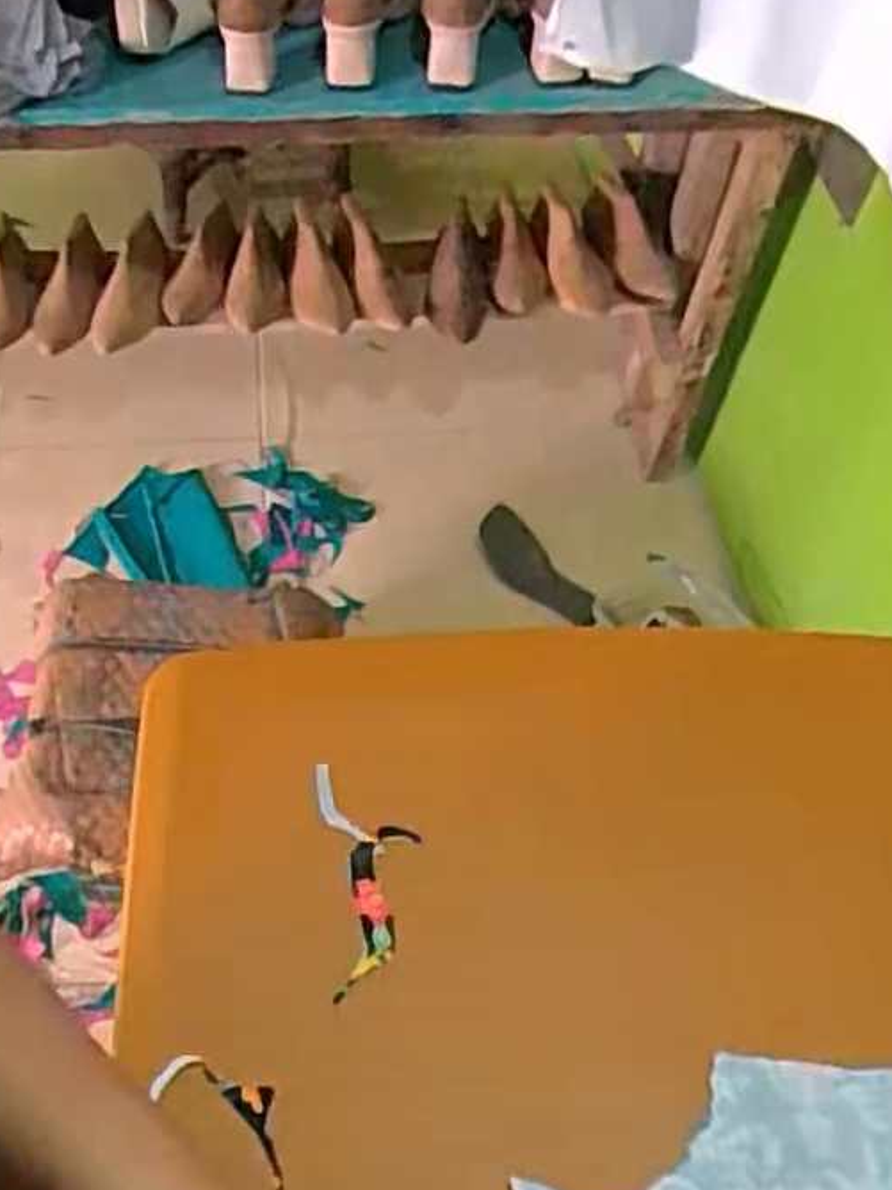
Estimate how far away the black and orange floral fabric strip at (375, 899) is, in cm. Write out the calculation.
Opposite edges: (321, 764), (342, 1002)
Physical span ≈ 12.1 cm
Span in pixels = √((342 - 321)² + (1002 - 764)²) = 239 px
Focal length ≈ 1180 px
Distance = focal length · physical span / span in pixels = 1180 · 12.1 / 239 = 59.7 cm
